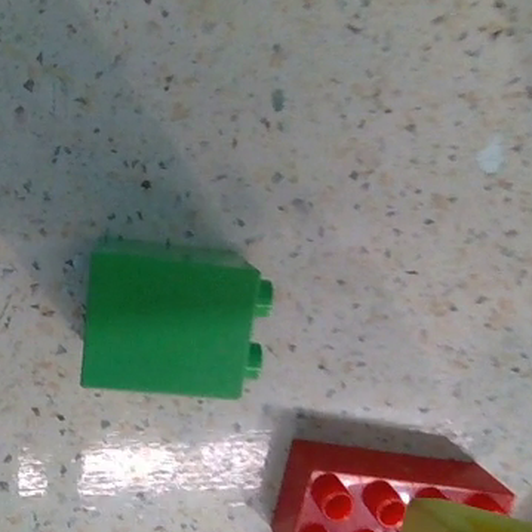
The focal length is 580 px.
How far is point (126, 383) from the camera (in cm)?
13.4
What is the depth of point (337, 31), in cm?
15.0
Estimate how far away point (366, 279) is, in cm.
16.7
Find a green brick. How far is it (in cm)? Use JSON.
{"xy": [172, 310], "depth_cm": 13.1}
